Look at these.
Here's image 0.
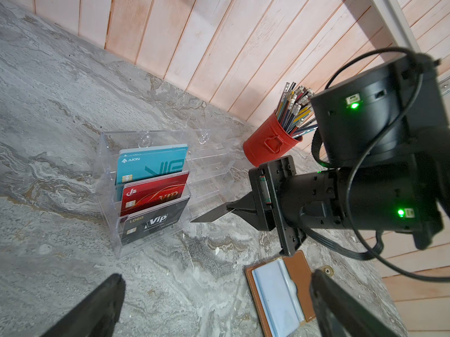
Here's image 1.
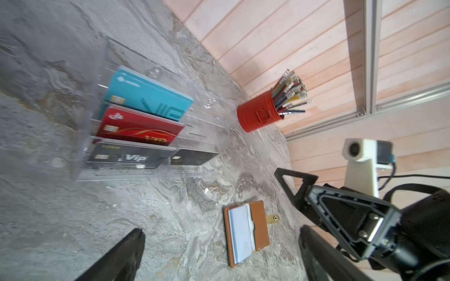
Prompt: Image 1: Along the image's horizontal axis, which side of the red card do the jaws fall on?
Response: right

